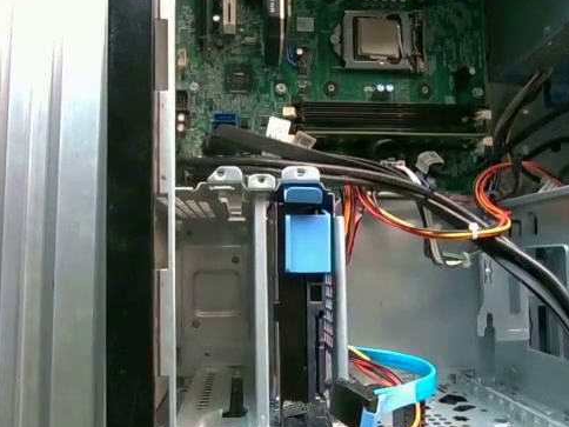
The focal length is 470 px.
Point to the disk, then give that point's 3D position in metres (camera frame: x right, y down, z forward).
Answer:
(301,317), at (0.008, 0.047, 0.209)

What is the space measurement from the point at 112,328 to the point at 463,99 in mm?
315

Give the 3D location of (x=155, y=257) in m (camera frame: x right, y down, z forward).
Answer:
(-0.054, 0.018, 0.192)

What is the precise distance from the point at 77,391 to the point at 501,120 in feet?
1.279

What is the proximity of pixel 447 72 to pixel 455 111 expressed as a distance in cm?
3.4

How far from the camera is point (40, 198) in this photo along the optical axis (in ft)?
1.164

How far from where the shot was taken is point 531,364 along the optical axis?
1.023ft

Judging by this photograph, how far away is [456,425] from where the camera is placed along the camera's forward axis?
0.873ft

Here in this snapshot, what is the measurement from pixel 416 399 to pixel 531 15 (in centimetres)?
28.8

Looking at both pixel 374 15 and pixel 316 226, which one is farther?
pixel 374 15

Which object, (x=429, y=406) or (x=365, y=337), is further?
(x=365, y=337)

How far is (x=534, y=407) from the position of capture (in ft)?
0.965

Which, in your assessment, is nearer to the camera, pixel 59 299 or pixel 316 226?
pixel 316 226

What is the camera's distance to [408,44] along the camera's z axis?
1.213 feet

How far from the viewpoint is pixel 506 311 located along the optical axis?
315mm

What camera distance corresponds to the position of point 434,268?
1.231ft

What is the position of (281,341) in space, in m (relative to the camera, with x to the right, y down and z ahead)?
(-0.001, 0.058, 0.207)

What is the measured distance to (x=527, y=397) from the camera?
315 millimetres
